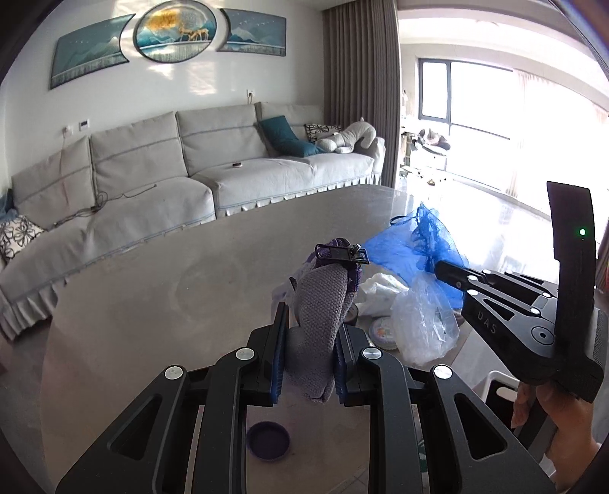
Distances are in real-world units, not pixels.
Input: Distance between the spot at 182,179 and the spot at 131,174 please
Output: Going straight from the spot at 182,179 to the spot at 131,174 covers 43.9 centimeters.
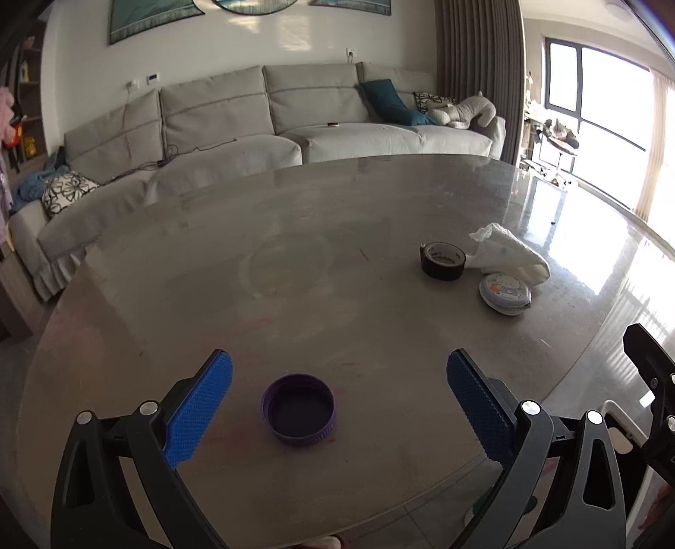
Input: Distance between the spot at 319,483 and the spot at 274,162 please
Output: Going straight from the spot at 319,483 to the spot at 274,162 covers 121.2 centimeters.
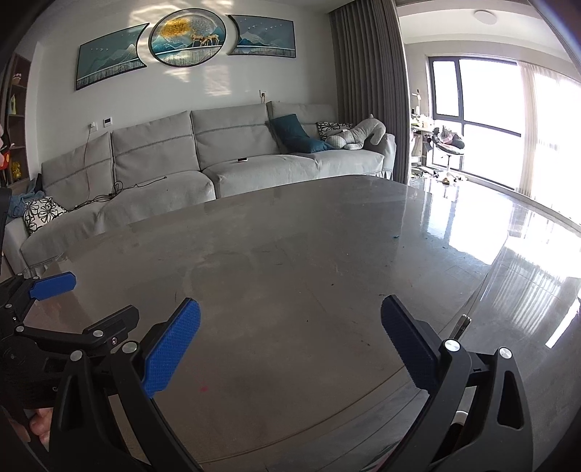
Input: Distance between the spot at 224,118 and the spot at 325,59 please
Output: Going straight from the spot at 224,118 to the spot at 325,59 covers 157.5 centimeters.
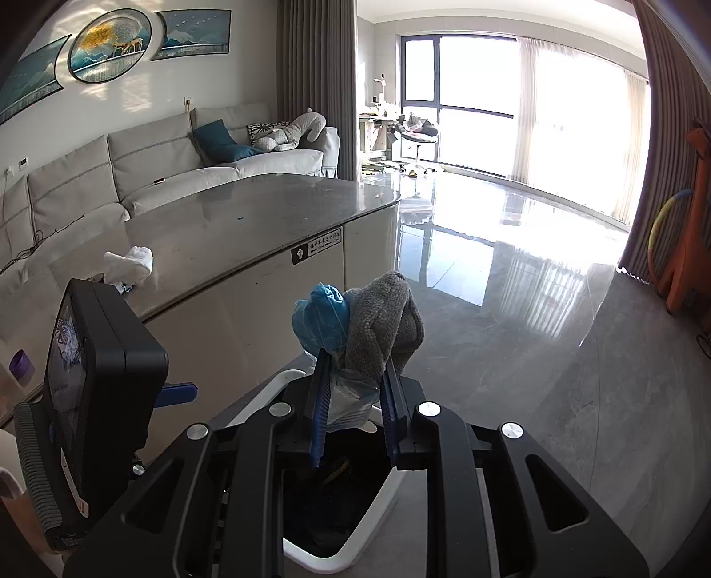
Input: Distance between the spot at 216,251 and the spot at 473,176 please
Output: Going straight from the spot at 216,251 to the spot at 473,176 covers 361.3 centimeters.
